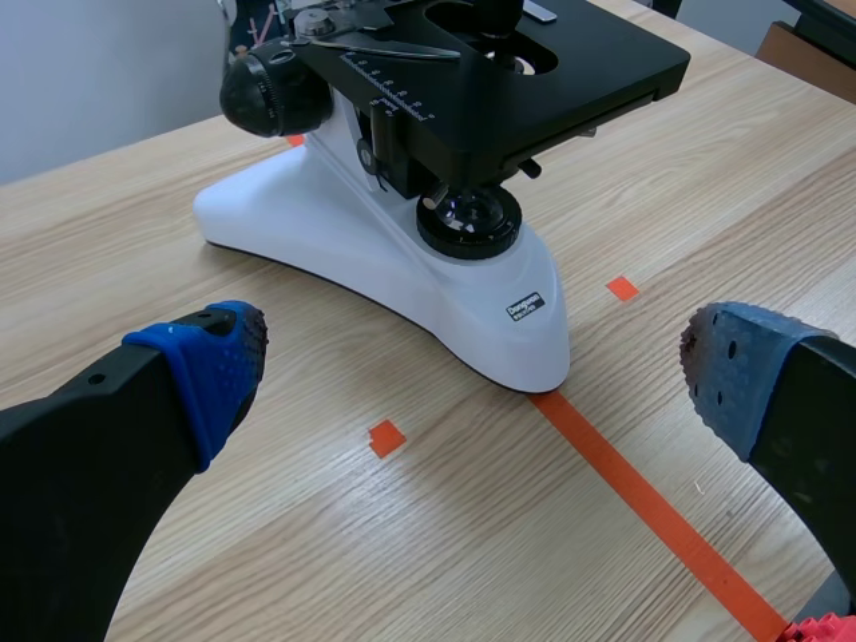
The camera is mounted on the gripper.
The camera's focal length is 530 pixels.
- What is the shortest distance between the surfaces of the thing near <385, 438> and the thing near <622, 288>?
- Roughly 19.7 cm
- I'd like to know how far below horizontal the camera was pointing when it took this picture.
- Roughly 52°
